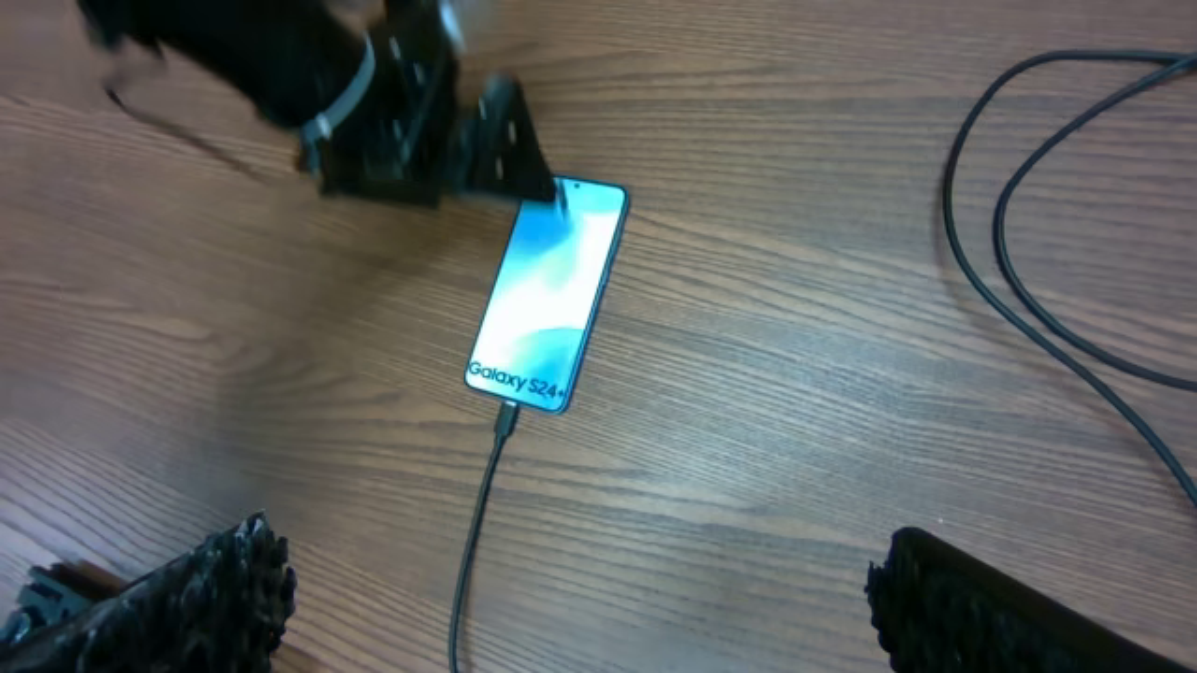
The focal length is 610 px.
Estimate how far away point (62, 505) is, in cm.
48.3
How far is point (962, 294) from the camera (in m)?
0.350
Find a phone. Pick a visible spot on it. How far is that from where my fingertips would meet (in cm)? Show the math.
Where the fingertips would meet: pixel (592, 556), depth ≈ 9.5 cm
Phone: pixel (554, 270), depth ≈ 41.1 cm
Forward = object depth − fingertip depth = 41.1 − 9.5 = 31.6 cm
Right of the fingertips ≈ -2.6 cm
Down from the fingertips ≈ -7.8 cm
Distance = √(forward² + right² + down²) = √(31.6² + (-2.6)² + (-7.8)²) = 32.7 cm
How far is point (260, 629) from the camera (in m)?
0.086
